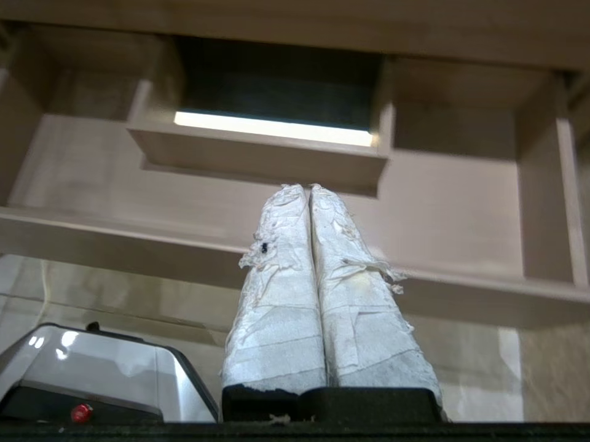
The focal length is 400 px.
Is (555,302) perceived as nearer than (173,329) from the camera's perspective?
Yes

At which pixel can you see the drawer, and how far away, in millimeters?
(450, 209), 663 millimeters

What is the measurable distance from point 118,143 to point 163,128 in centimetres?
16.2

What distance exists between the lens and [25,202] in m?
0.660

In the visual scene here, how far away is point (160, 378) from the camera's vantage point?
569mm

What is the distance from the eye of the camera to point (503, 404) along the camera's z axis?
2.531 ft

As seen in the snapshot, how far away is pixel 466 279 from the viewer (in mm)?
434

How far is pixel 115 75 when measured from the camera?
0.741m

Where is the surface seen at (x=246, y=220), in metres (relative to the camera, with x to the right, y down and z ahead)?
(-0.079, -0.002, 0.648)

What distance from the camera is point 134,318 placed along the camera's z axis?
81.5cm

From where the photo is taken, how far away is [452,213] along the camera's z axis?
2.166ft

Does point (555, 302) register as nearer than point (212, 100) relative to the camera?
Yes

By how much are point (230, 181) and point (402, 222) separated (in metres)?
0.291

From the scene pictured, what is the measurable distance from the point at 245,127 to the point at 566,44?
497mm

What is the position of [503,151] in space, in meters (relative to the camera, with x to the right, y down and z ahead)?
(0.358, -0.120, 0.702)

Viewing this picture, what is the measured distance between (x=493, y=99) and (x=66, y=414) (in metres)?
0.845

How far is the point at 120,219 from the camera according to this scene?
2.120ft
